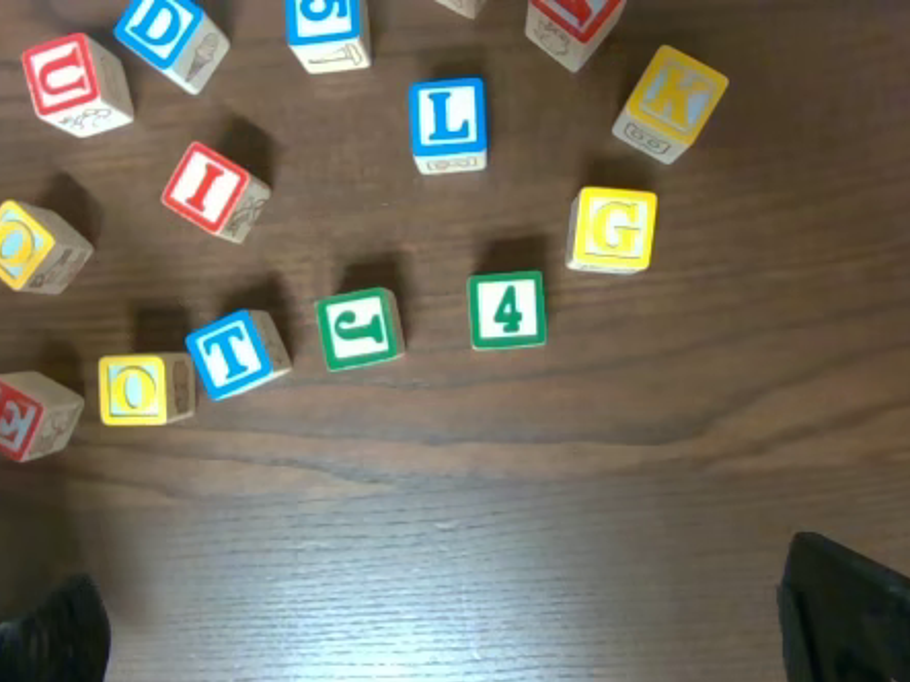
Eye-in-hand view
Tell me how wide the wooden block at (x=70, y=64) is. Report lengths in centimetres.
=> 3.9 centimetres, roughly.
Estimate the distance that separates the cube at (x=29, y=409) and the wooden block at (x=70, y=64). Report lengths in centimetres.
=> Roughly 15.0 centimetres.
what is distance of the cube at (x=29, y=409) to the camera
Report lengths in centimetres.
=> Approximately 29.1 centimetres.
